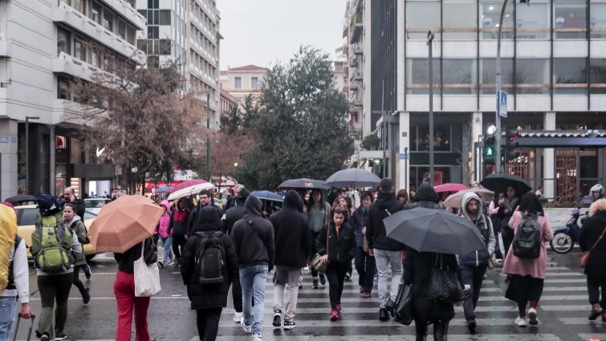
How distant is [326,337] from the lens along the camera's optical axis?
900 cm

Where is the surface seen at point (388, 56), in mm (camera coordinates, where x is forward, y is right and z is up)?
(48023, 5828, 7808)

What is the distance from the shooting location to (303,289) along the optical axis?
13.4 m

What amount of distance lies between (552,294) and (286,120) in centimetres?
3542

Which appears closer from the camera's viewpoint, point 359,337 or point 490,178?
point 359,337

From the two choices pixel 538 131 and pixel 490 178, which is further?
pixel 538 131

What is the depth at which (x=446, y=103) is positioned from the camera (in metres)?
40.2

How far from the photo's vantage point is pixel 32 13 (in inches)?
1398

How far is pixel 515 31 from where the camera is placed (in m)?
40.2

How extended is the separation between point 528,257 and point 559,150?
2859 centimetres

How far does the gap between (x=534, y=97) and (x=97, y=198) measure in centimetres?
2532

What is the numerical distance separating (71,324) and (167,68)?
30.3 m

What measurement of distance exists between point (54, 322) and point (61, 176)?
33097mm

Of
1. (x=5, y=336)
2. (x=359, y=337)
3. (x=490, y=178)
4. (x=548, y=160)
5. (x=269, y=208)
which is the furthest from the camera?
(x=548, y=160)

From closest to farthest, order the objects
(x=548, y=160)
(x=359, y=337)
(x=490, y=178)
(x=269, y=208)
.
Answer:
(x=359, y=337) → (x=490, y=178) → (x=269, y=208) → (x=548, y=160)

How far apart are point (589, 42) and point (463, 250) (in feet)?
122

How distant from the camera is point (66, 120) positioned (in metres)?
37.9

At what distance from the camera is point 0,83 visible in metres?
33.4

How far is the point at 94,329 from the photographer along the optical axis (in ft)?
31.6

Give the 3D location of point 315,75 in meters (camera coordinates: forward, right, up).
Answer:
(47.46, 0.82, 6.41)

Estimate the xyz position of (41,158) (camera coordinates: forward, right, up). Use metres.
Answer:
(37.10, -13.84, 0.64)

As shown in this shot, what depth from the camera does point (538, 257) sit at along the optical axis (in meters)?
9.46

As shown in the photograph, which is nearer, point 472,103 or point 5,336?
point 5,336
